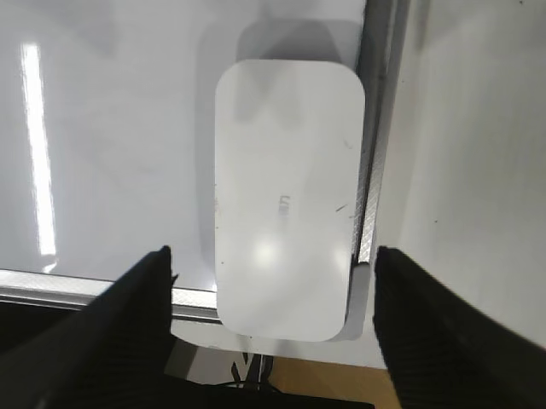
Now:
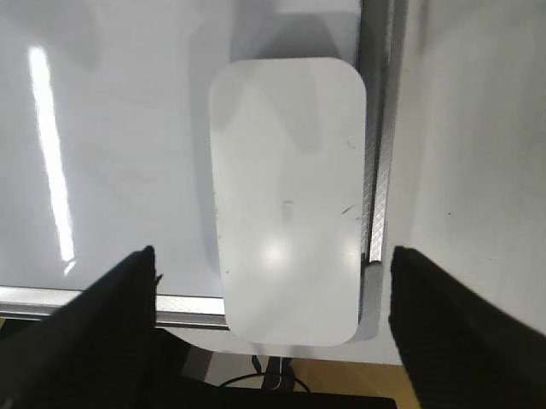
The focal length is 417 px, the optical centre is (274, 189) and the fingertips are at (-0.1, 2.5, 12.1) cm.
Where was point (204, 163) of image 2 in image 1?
[204, 160]
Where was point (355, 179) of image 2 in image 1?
[350, 178]
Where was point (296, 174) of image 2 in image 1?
[294, 171]
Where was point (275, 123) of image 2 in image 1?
[277, 121]
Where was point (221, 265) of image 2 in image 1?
[216, 256]
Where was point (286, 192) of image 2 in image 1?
[284, 188]
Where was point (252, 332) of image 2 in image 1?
[242, 324]
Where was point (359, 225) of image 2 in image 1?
[351, 225]
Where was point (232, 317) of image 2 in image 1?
[225, 312]
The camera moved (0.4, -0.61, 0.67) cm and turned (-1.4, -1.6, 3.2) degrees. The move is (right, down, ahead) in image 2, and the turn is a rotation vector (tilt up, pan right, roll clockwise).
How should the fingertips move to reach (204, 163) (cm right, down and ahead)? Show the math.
In image 1: (204, 160)
Lens distortion: small
Without the rotation = (204, 160) rotated by (1.4, 1.6, -3.2) degrees = (214, 154)
Shift in x = 214 - 204 = 10 px
Pixels from centre = 214 - 274 = -60 px
Depth = (focal length * move right - pixels from centre * move ahead) / shift = (417 * 0.4 - (-60) * 0.67) / 10 = (166.8 - (-40.2)) / 10 = 207 / 10 = 20.7 cm
Right of the camera = (x - centre x) * depth / focal length = (204 - 274) * 20.7 / 417 = -3.5 cm
Down from the camera = (y - centre y) * depth / focal length = (163 - 189) * 20.7 / 417 = -1.3 cm
From the fingertips = (right, down, depth) - fingertips = (-3.5, -1.3, 20.7) - (-0.1, 2.5, 12.1) = (-3.4, -3.8, 8.6) cm
Between the fingers? no
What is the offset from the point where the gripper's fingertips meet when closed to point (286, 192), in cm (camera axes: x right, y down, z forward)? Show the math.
In image 1: (284, 188)
Lens distortion: small
Without the rotation = (284, 188) rotated by (1.4, 1.6, -3.2) degrees = (295, 177)
Shift in y = 177 - 192 = -15 px
Pixels from centre = 177 - 189 = -12 px
Depth = (focal length * move down - pixels from centre * move ahead) / shift = (417 * (-0.61) - (-12) * 0.67) / (-15) = (-254.37 - (-8.04)) / (-15) = -246.33 / (-15) = 16.4 cm
Right of the camera = (x - centre x) * depth / focal length = (286 - 274) * 16.4 / 417 = 0.5 cm
Down from the camera = (y - centre y) * depth / focal length = (192 - 189) * 16.4 / 417 = 0.1 cm
From the fingertips = (right, down, depth) - fingertips = (0.5, 0.1, 16.4) - (-0.1, 2.5, 12.1) = (0.6, -2.4, 4.3) cm
Between the fingers? no
